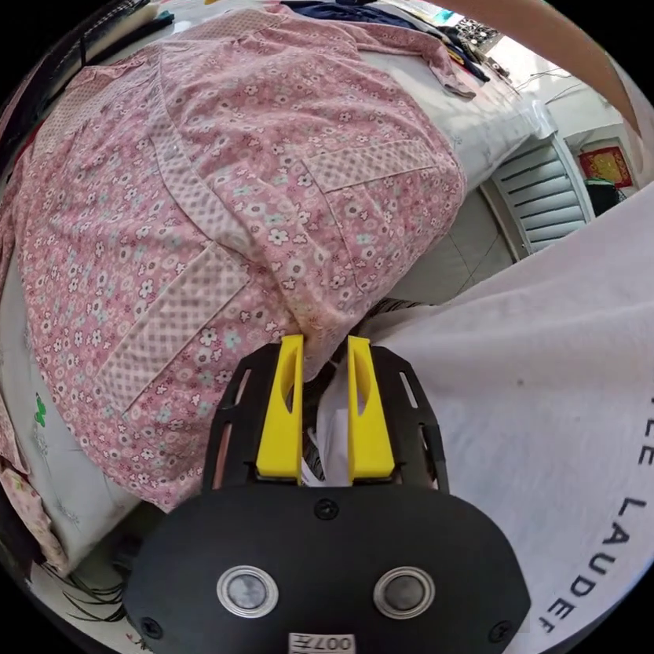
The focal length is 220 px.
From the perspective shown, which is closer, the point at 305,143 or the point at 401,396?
the point at 401,396

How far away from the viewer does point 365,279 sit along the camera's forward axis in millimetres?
212

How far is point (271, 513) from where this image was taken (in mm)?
42

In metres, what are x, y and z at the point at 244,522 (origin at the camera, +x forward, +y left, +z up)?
(0.039, 0.021, -0.048)

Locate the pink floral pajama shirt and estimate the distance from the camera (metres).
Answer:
(211,190), 0.152 metres

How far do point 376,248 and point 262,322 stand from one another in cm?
13.0

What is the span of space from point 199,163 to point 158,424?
0.230 meters

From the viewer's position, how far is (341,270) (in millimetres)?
194

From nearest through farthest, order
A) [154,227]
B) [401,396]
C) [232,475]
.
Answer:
[232,475], [401,396], [154,227]

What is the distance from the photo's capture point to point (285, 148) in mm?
168

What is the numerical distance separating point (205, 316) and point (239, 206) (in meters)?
0.093

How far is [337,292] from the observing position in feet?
0.649

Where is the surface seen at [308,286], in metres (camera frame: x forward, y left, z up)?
(0.183, 0.015, 0.034)

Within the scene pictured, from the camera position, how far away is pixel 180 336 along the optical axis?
0.150 meters

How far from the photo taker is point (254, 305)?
171 mm

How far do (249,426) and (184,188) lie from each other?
0.197 metres

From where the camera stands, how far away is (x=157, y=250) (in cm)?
14.1
